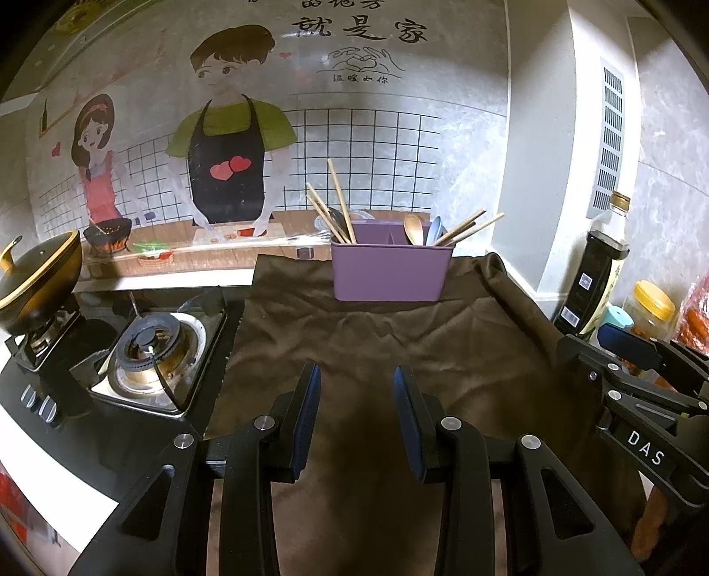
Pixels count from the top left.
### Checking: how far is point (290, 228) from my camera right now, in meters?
About 0.512 meters.

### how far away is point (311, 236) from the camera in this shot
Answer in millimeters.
About 522 millimeters.

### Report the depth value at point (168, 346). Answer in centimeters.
About 29.4 centimeters.

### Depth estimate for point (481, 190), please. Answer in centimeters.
About 48.0 centimeters.

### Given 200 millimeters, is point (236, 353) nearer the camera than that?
No.

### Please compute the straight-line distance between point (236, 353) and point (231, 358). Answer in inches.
About 0.4 inches.

